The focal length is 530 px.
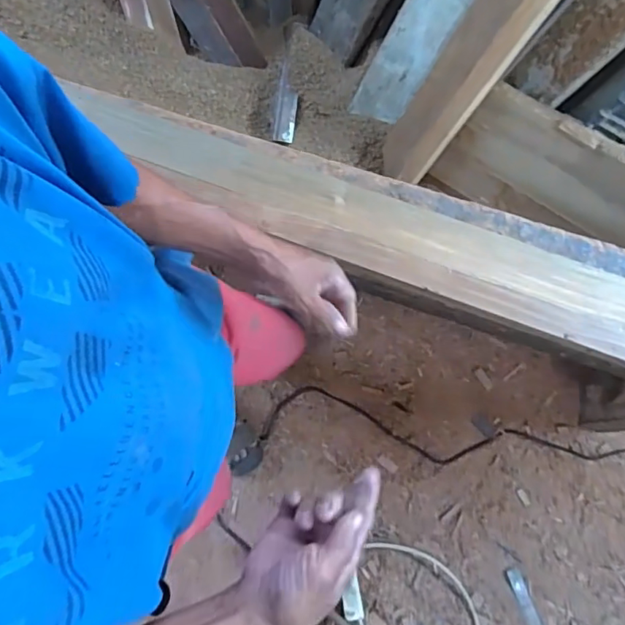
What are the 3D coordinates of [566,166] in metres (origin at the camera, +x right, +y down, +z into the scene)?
(0.534, -0.319, 1.070)

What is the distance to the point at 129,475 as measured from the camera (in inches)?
14.68

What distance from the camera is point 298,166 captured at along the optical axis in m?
0.82

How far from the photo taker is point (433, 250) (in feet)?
2.57

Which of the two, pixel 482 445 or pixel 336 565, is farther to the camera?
pixel 482 445

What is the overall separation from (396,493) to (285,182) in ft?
2.95

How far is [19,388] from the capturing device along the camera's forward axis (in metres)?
0.26

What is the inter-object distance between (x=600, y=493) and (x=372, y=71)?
113.7 centimetres

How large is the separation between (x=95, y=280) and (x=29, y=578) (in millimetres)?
152

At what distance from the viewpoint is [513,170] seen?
115.0 centimetres

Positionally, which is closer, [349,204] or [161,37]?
[349,204]

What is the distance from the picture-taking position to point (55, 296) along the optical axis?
0.927 feet

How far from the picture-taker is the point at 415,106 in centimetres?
112.7

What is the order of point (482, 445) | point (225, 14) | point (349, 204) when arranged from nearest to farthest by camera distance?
point (349, 204) < point (225, 14) < point (482, 445)

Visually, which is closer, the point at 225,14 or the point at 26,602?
the point at 26,602

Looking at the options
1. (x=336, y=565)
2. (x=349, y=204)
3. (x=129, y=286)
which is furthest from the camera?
(x=349, y=204)

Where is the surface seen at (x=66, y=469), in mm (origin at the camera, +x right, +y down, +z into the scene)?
(-134, 79, 305)

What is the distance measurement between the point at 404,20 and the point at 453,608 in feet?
4.28

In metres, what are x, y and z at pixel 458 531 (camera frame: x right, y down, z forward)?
(0.347, 0.491, 1.384)

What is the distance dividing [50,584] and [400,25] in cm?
106.5

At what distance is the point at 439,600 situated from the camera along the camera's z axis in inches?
53.15

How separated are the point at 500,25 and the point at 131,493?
0.94m

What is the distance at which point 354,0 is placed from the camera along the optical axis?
1063 millimetres
